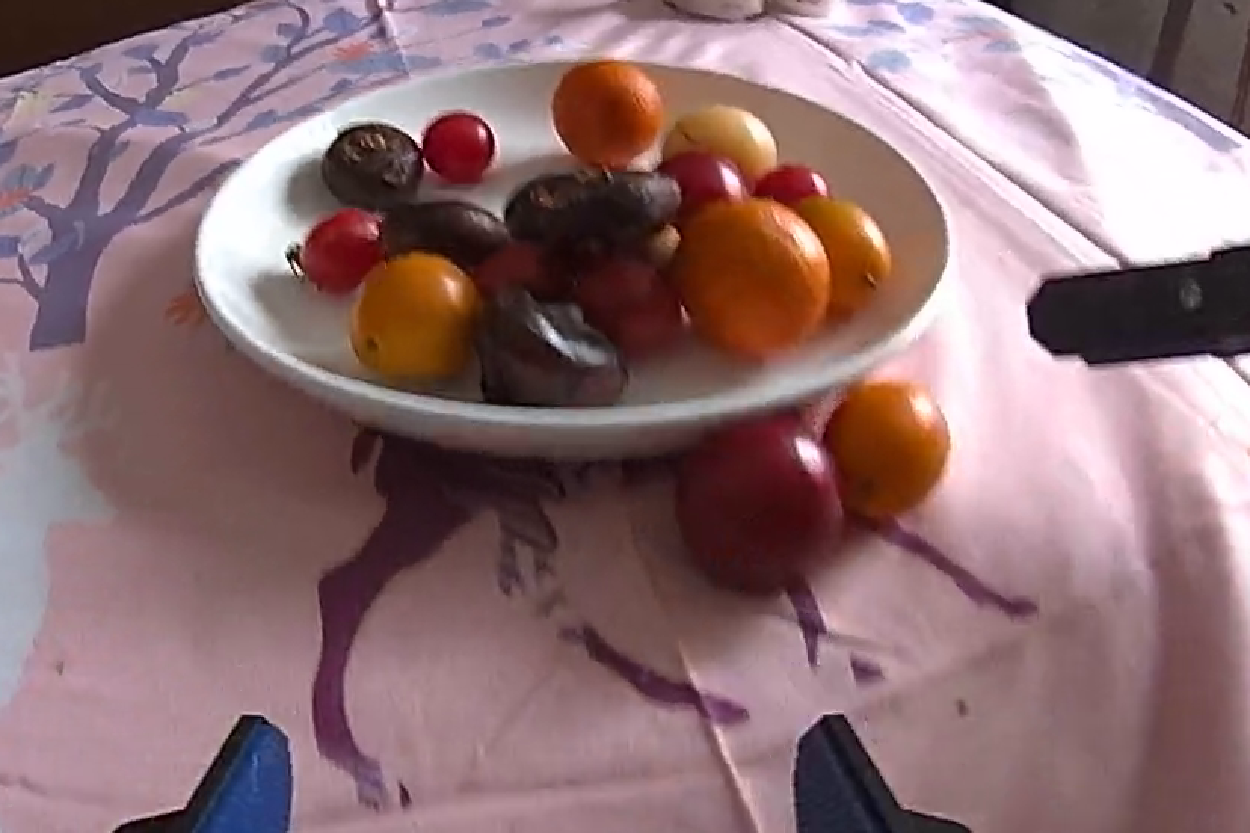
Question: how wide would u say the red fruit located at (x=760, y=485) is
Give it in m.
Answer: around 0.038 m

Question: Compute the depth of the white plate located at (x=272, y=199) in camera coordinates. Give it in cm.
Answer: around 33.1 cm

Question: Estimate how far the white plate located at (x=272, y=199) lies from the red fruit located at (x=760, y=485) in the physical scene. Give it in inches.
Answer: around 8.9 in

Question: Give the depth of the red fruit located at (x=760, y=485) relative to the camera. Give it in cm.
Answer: around 20.6 cm

